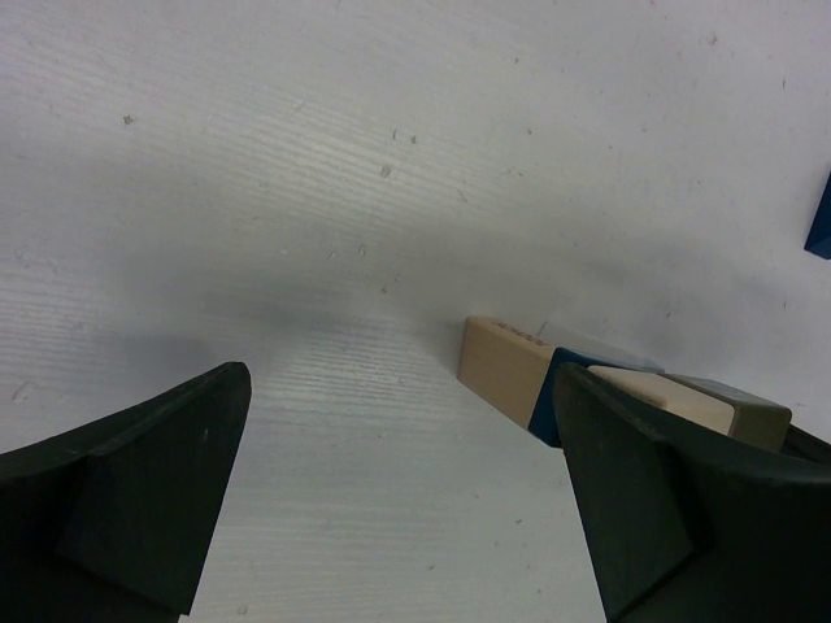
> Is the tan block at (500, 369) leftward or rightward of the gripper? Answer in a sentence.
The tan block at (500, 369) is positioned to the gripper's right.
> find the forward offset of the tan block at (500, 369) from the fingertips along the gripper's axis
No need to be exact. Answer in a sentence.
The forward offset of the tan block at (500, 369) from the gripper's fingertips along the gripper's axis is 37 millimetres.
